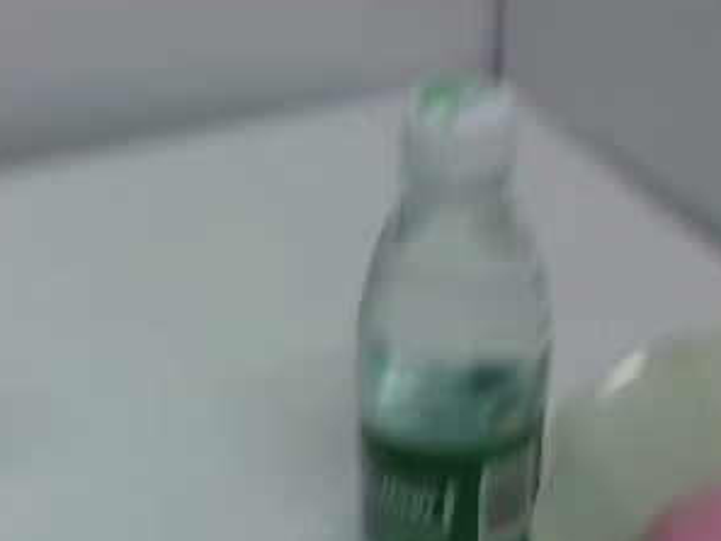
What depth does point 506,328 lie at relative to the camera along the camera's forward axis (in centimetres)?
43.9

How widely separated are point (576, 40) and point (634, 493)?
364 mm

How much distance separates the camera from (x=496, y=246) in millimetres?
435

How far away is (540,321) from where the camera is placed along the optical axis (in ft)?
1.473

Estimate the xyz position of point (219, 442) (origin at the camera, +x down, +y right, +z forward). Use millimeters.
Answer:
(71, -57, 597)

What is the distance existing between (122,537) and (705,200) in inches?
13.53

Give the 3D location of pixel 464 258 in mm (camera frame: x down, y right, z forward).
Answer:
(-3, 30, 434)

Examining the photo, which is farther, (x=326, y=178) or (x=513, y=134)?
(x=326, y=178)

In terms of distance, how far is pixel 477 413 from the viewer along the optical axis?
0.446 metres

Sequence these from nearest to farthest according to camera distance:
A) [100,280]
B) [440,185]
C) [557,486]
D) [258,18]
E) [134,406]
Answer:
1. [440,185]
2. [557,486]
3. [134,406]
4. [100,280]
5. [258,18]

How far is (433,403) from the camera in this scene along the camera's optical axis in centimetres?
44.7

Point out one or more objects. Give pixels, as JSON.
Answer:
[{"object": "water bottle", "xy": [455, 374]}]

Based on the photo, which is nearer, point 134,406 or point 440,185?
point 440,185

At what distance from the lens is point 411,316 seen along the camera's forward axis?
1.449 ft

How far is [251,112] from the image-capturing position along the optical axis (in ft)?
2.937

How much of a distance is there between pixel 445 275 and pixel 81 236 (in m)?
0.362

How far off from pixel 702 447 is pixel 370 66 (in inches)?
16.66

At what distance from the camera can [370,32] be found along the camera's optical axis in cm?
89.0
